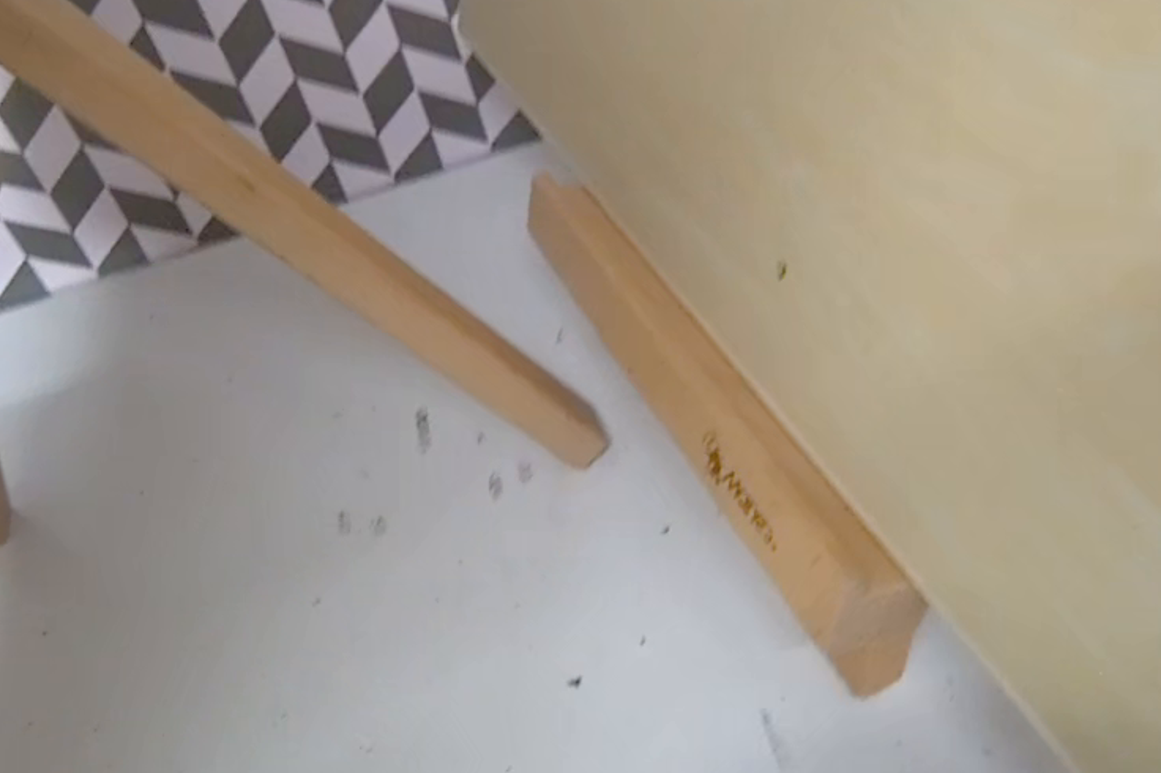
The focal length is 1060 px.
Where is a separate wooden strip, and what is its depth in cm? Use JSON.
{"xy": [841, 582], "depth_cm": 24.1}
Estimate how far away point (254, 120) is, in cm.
48.9
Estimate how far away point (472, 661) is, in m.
0.299
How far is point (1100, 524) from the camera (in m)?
0.191
